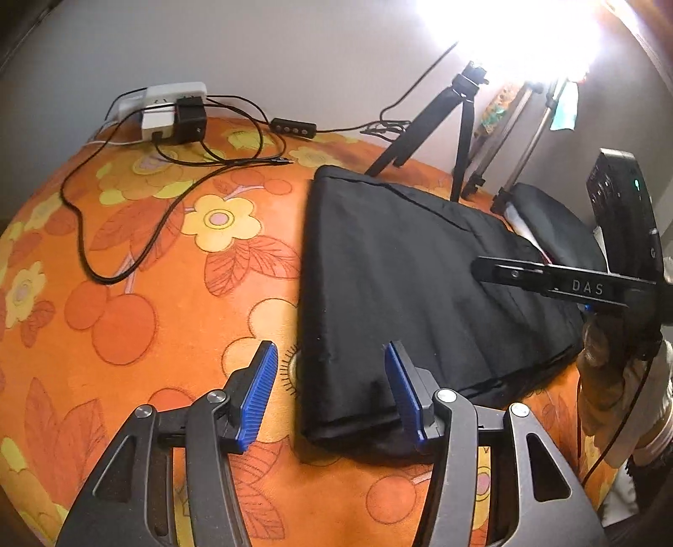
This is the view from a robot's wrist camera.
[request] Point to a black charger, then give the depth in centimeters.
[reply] (190, 120), 23.4 cm
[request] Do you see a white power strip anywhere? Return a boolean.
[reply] True
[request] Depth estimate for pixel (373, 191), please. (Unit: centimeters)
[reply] Approximately 24.3 cm.
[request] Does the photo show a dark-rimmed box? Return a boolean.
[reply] False
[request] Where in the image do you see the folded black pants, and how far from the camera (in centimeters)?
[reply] (404, 286), 17.4 cm
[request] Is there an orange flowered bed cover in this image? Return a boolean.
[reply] True
